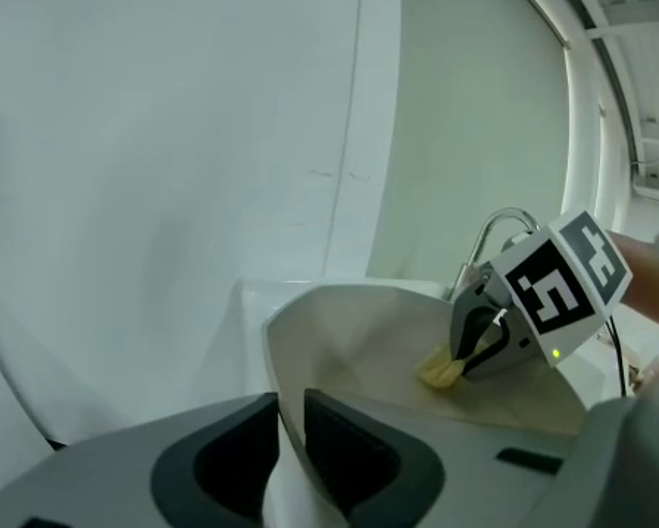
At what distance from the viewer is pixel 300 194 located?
1.243 ft

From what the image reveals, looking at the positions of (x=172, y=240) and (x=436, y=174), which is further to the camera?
(x=436, y=174)

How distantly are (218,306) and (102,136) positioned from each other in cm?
37.3

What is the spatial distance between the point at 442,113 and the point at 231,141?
0.62m

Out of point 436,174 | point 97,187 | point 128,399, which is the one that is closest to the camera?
point 97,187

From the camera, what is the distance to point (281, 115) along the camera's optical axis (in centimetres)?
33.1

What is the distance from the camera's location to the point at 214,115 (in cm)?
29.2

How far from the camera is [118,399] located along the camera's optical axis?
0.34m

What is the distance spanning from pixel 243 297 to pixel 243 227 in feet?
0.40

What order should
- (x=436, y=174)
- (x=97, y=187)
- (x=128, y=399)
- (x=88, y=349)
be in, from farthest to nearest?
(x=436, y=174) > (x=128, y=399) > (x=88, y=349) > (x=97, y=187)

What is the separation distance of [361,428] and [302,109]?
42.4 centimetres

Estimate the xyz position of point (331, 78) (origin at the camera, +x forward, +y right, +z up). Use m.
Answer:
(0.340, 0.015, 0.329)

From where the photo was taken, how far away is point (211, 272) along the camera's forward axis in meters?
0.36

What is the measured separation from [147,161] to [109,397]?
56.7 centimetres

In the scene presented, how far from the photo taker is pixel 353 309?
0.30 m

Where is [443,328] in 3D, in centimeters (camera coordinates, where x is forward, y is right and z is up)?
(30.0, 16.4, -8.9)

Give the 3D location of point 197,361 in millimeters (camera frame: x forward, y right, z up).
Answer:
(389, -273, -205)

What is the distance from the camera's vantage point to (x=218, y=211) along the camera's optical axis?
1.101ft

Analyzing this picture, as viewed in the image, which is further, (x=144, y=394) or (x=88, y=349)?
(x=144, y=394)

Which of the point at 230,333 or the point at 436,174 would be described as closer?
the point at 230,333

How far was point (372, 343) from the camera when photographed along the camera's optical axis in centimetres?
30.0

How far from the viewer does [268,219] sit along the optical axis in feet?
1.22

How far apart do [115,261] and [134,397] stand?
1.158 feet
